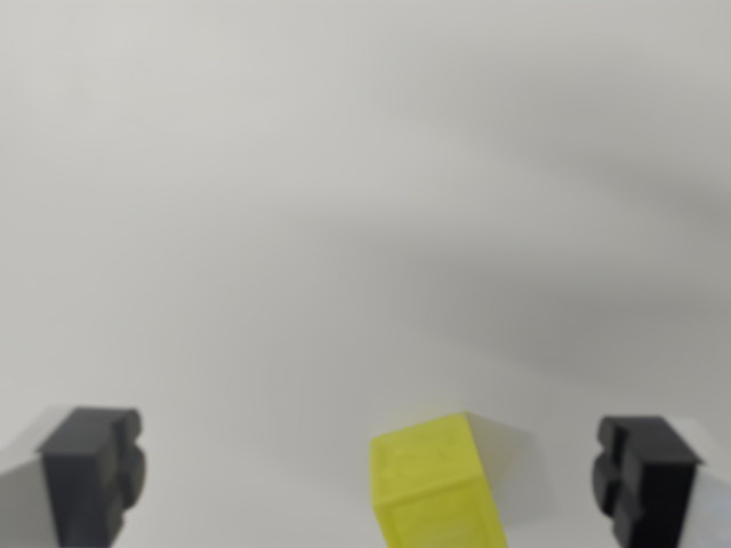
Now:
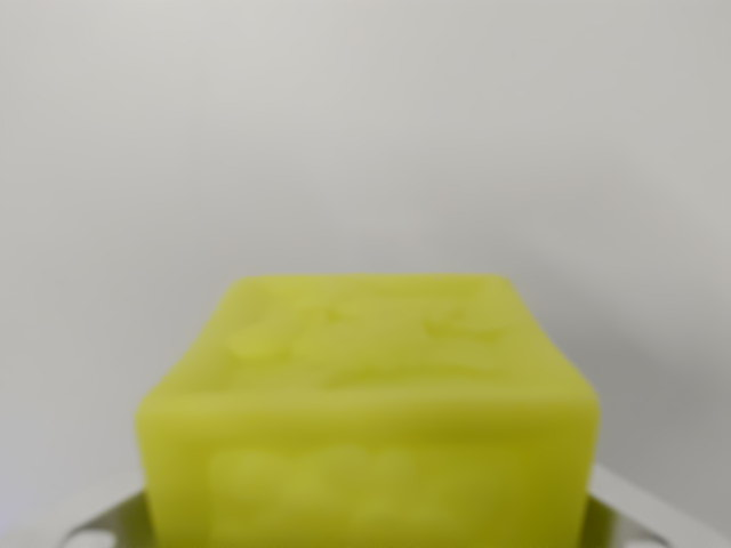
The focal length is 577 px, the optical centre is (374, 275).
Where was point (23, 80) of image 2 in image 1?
[149, 435]
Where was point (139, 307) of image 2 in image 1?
out of view
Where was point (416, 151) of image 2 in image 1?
[444, 392]
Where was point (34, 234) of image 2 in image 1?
[187, 531]
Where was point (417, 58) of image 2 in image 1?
[424, 333]
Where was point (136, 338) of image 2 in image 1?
out of view
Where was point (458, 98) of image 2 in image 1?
[464, 349]
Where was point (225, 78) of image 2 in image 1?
[290, 389]
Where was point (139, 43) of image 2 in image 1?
[223, 387]
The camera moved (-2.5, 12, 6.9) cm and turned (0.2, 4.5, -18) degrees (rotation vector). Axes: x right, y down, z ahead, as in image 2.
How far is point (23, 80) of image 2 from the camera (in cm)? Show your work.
Same point in image 1: (149, 435)
Lens distortion: small
With the camera's turn undone = (149, 435) rotated by (-0.2, -4.5, 18) degrees = (55, 356)
Disparity in y = 356 - 80 = 276 px
Pixels from centre = 356 - 275 = 81 px
Depth = (focal length * move down - pixels from centre * move ahead) / disparity = (577 * 12 - 81 * 6.9) / 276 = (6924 - 558.9) / 276 = 6365.1 / 276 = 23.1 cm
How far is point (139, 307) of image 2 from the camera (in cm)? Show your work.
Same point in image 1: out of view, so can't triangulate
Estimated depth ~ 26.0 cm
